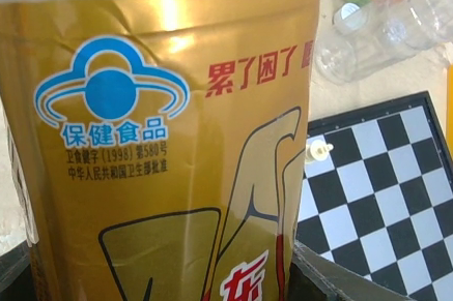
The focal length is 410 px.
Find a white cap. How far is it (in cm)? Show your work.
Position in the image: (348, 19)
Edges: (338, 30), (360, 8)
Size in pixels = sqrt((360 - 338)^2 + (30 - 8)^2) = 31 px
Real size: about 2.9 cm
Depth = focal length * real size / size in pixels = 410 * 2.9 / 31 = 38.4 cm
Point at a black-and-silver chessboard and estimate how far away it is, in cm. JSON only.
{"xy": [385, 213], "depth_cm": 40.6}
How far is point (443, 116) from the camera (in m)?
0.480
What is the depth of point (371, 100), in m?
0.450
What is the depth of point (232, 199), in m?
0.071
